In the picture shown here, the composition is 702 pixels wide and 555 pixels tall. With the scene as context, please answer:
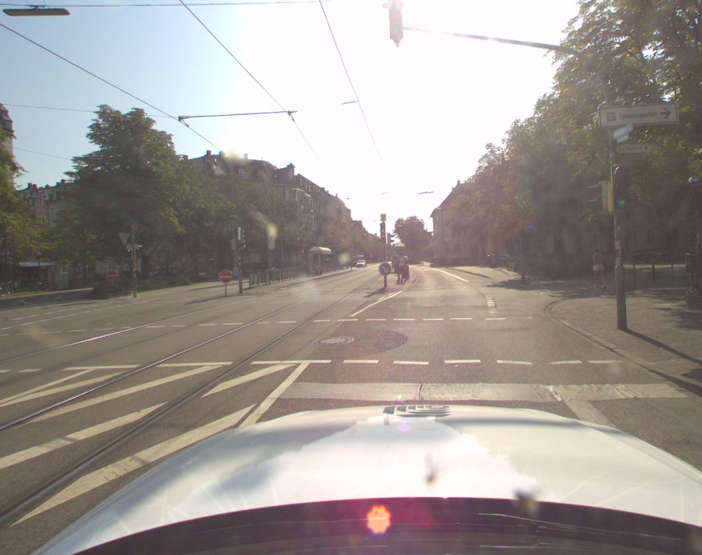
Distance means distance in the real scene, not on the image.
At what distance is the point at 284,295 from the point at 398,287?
5550 mm

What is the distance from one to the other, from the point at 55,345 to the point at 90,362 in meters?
2.91

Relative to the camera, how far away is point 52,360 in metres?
7.86

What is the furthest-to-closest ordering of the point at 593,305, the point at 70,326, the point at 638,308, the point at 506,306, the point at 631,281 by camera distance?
the point at 631,281
the point at 70,326
the point at 506,306
the point at 593,305
the point at 638,308

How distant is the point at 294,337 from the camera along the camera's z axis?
27.4 ft

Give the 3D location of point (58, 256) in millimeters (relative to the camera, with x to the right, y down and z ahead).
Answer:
(-29360, -2291, 46538)

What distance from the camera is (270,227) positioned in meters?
55.6

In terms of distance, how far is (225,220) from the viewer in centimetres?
4062

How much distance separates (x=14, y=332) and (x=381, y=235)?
13.7m

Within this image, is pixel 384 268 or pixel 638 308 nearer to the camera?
pixel 638 308

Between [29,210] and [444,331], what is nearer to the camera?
[444,331]

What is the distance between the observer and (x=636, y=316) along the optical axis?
26.1ft

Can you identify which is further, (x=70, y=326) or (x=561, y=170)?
(x=561, y=170)

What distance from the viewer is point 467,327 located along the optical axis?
8.34 metres

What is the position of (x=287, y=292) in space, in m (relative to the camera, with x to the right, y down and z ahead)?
(-3.06, 0.73, 21.53)

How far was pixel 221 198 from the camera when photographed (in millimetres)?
40285

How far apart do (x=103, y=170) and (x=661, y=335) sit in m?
37.1

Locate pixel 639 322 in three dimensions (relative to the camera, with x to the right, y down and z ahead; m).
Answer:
(5.77, 0.91, 7.38)

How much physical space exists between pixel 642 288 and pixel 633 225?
143 feet

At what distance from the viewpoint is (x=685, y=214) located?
39392 millimetres

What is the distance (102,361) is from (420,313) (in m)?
6.91

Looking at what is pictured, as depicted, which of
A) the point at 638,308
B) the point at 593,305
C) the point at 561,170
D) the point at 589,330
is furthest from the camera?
the point at 561,170

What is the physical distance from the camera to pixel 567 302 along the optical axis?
457 inches
